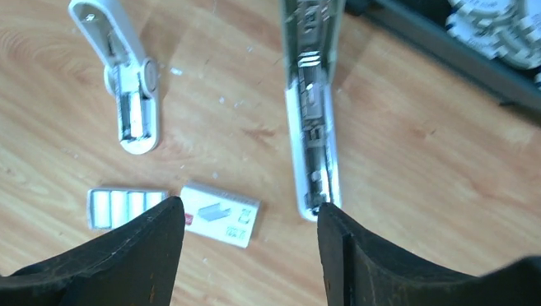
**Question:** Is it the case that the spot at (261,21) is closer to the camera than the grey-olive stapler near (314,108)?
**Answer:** No.

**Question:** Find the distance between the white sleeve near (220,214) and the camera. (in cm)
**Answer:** 24.2 cm.

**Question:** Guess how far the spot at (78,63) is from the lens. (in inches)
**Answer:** 10.0 in.

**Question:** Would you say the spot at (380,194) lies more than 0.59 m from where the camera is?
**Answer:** No.

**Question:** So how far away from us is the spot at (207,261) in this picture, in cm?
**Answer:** 26.3 cm.

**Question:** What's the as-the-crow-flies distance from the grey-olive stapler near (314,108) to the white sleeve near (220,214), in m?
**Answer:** 0.096 m.

